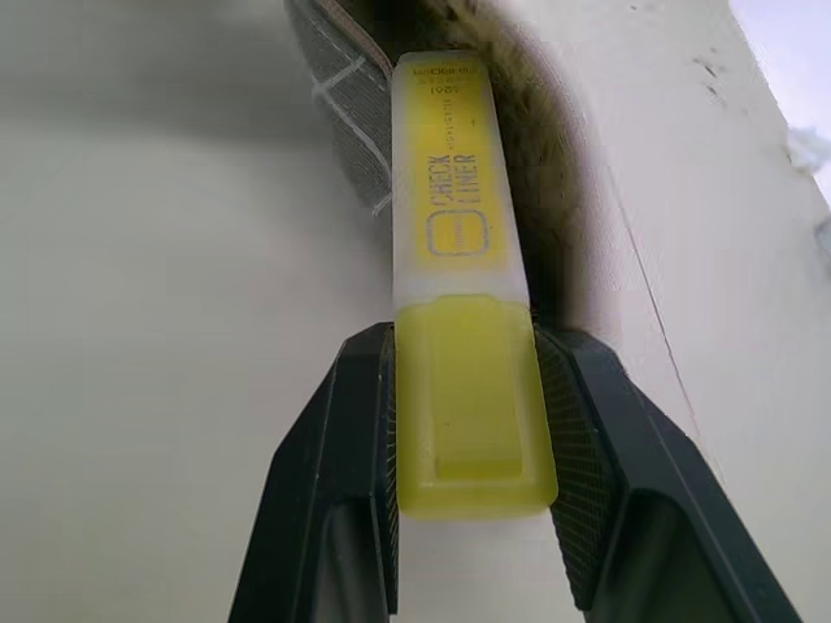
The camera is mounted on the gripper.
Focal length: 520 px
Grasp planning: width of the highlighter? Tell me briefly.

It's about 2.4 cm across.

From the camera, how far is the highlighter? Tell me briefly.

I'd say 8.8 cm.

